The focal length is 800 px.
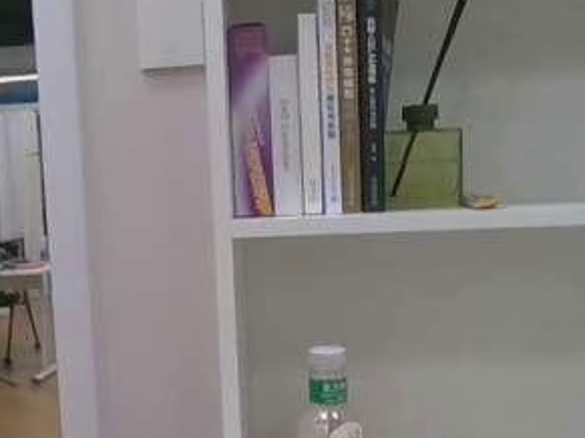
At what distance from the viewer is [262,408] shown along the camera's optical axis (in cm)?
104.1

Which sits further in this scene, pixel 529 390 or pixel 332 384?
pixel 529 390

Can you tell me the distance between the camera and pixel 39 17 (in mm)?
1012

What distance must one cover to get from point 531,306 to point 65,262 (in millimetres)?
610

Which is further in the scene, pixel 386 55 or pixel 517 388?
pixel 517 388

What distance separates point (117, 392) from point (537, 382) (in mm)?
557

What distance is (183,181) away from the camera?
3.387ft

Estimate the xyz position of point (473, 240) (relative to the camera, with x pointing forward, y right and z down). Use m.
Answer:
(1.036, 0.229, 0.029)

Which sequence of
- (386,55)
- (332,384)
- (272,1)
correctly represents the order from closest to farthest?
(332,384) < (386,55) < (272,1)

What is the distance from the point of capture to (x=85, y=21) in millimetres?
1022

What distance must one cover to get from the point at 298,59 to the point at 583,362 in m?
0.55

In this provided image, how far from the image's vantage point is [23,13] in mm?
5911

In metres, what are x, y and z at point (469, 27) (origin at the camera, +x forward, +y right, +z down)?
(1.025, 0.217, -0.236)

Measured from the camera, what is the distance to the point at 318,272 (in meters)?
1.03

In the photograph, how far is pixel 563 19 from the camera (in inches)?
40.42

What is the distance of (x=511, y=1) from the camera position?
1.02 metres

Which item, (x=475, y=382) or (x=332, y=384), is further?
(x=475, y=382)

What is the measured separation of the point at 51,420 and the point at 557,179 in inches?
121.54

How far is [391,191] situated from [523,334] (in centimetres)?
29.1

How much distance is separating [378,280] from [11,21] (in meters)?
5.59

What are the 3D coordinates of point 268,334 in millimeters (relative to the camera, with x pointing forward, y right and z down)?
(1036, -33, 153)

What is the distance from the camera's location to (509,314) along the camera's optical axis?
104.2 cm

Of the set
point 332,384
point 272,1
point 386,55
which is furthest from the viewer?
point 272,1
